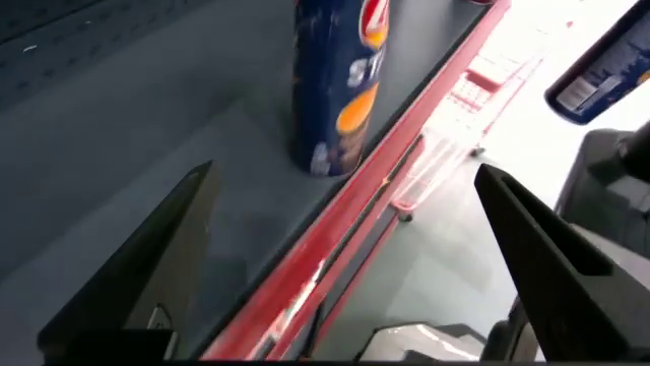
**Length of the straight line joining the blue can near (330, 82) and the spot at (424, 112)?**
Approximately 20.9cm.

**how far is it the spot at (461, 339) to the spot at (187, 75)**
Approximately 98.9cm.

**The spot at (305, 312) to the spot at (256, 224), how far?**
Approximately 43.9cm.

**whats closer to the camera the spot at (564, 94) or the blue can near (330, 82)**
The blue can near (330, 82).

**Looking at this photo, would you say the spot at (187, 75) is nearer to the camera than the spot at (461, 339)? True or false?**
True.

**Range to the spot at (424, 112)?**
Approximately 39.4cm.

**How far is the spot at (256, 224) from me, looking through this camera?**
Approximately 27.7cm.

